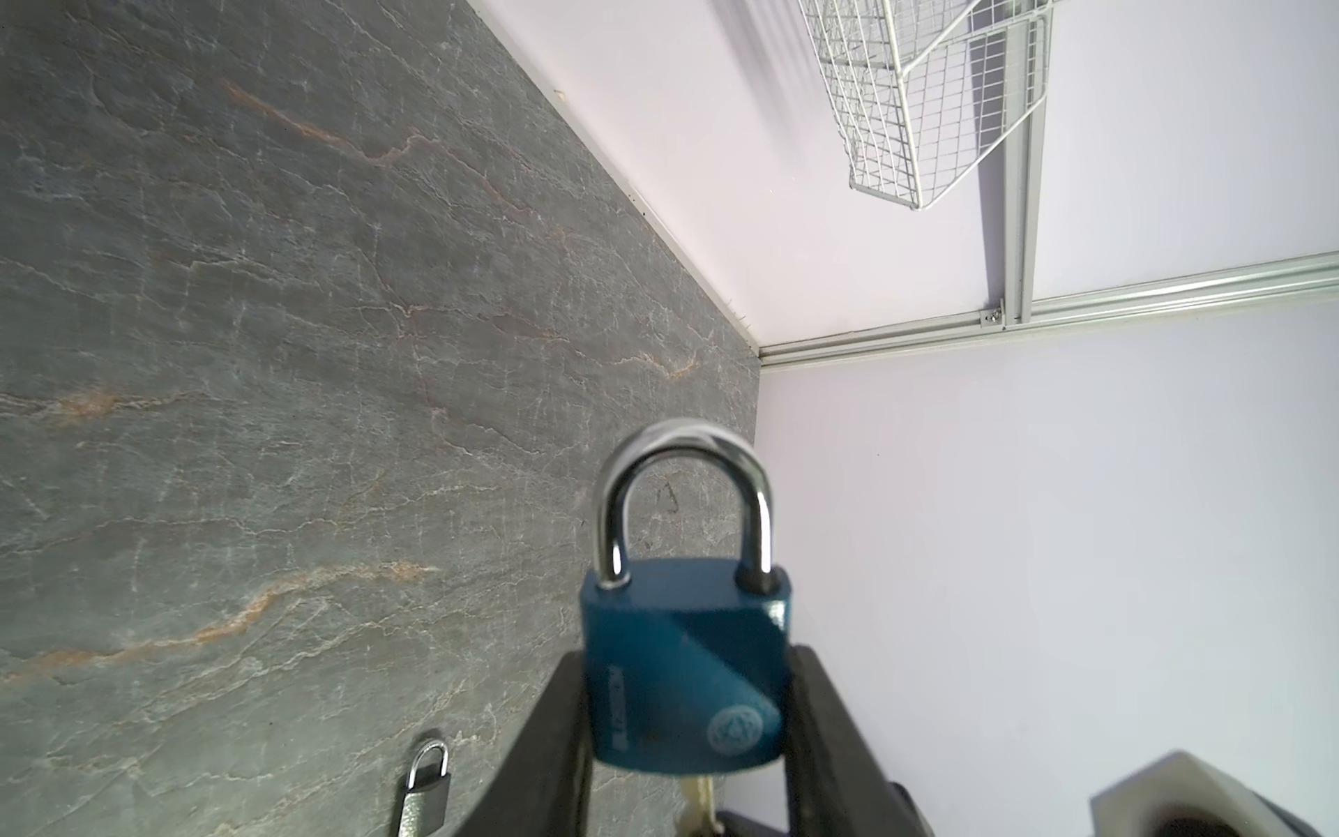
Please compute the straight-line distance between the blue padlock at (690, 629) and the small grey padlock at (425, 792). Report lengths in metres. It comes to 0.338 m.
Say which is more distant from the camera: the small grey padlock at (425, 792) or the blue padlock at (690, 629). The small grey padlock is further away.
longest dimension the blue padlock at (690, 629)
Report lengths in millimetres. It comes to about 59 mm.
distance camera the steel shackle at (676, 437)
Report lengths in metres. 0.077 m or so.
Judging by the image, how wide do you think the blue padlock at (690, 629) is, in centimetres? That'd be about 3.6 cm.
